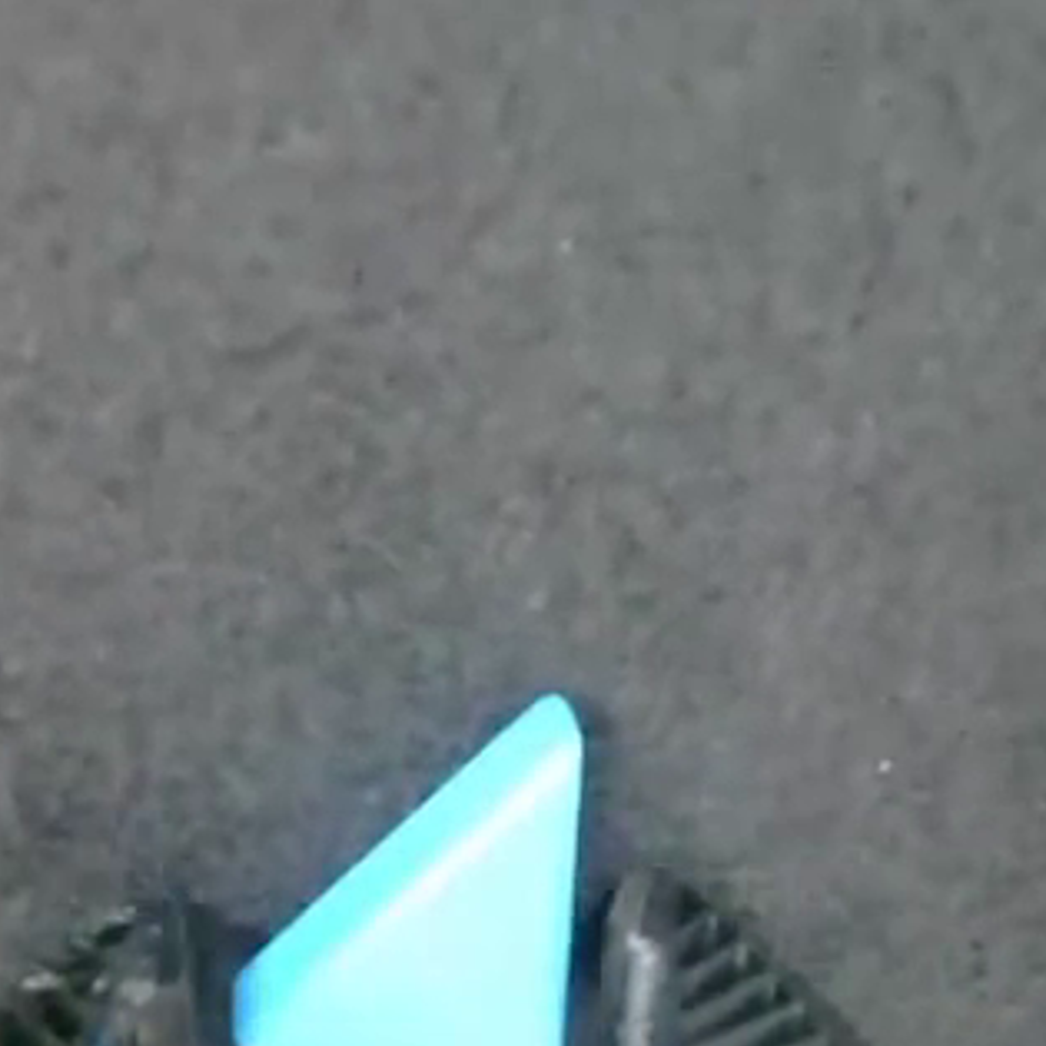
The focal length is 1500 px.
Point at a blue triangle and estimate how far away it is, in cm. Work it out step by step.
Location: (430, 974)
Opposite edges: (264, 948), (568, 973)
Size in the image = √((568 − 264)² + (973 − 948)²) = 305 px
True size ≈ 2.4 cm
Depth = focal length × true size ÷ size in the image = 1500 × 2.4 ÷ 305 = 11.8 cm
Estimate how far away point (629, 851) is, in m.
0.12
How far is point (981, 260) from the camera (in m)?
0.10
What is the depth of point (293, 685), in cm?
11.2
